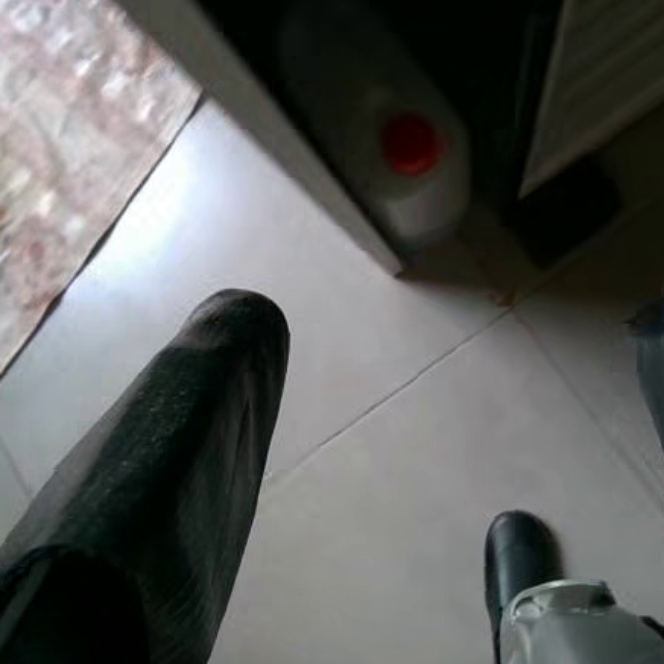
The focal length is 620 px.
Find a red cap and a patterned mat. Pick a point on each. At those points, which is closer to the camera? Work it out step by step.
Red cap: at (388, 146), depth ≈ 43.8 cm
Patterned mat: at (22, 134), depth ≈ 76.0 cm
Depths: 43.8 < 76.0
Closer to the camera: red cap
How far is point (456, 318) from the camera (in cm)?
67.5
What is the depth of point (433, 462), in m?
0.665
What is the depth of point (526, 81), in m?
0.353
